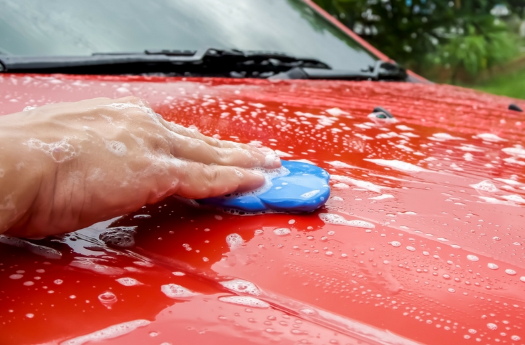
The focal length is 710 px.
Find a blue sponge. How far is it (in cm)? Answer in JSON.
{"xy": [282, 191], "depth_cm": 52.2}
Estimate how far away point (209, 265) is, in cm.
45.4
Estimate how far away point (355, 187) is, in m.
0.556
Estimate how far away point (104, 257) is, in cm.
45.5
